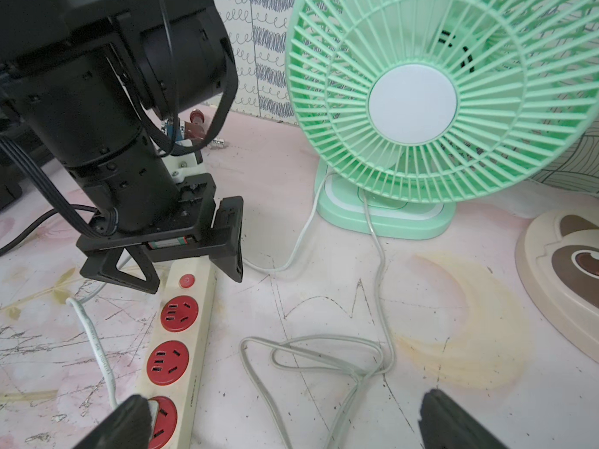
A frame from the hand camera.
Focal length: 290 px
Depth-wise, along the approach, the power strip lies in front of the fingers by 133 millimeters.
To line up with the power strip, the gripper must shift left.
